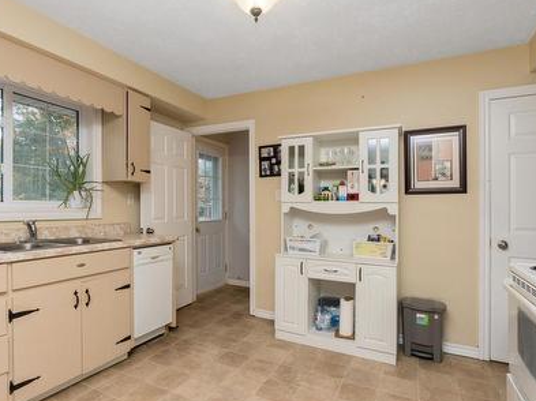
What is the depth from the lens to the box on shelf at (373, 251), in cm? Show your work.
Opposite edges: (353, 248), (393, 251)
True size parallel to the image plane ≈ 34.2 cm
Size in the image = √((393 - 353)² + (251 - 248)²) = 40 px
Focal length ≈ 320 px
Distance = focal length · true size / size in the image = 320 · 34.2 / 40 = 273.6 cm
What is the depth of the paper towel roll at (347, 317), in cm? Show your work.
Opposite edges: (347, 296), (346, 338)
True size parallel to the image plane ≈ 36.1 cm
Size in the image = √((347 - 346)² + (338 - 296)²) = 42 px
Distance = focal length · true size / size in the image = 320 · 36.1 / 42 = 275.0 cm
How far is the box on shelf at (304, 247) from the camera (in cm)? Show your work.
Opposite edges: (285, 244), (322, 247)
True size parallel to the image plane ≈ 34.0 cm
Size in the image = √((322 - 285)² + (247 - 244)²) = 37 px
Distance = focal length · true size / size in the image = 320 · 34.0 / 37 = 294.1 cm
